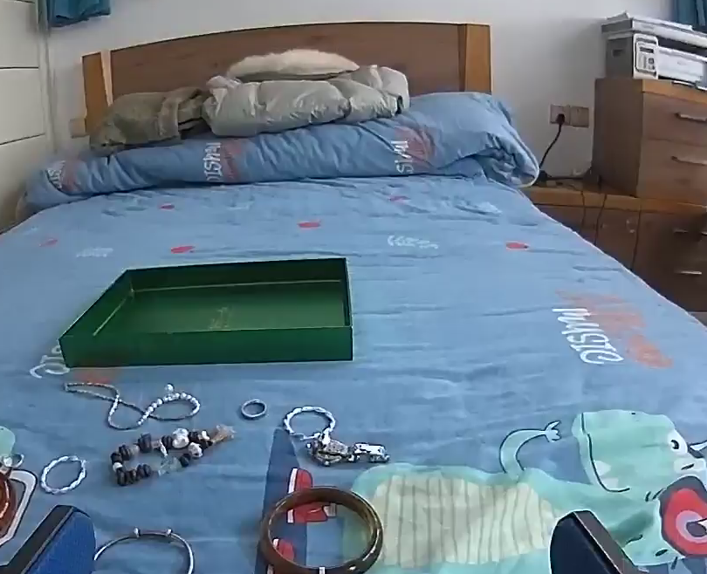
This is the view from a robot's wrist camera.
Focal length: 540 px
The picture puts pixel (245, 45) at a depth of 1.85 meters.
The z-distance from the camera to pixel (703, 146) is 1.61 meters.
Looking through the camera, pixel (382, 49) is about 1.85 meters away.
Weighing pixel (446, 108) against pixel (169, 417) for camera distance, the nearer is pixel (169, 417).
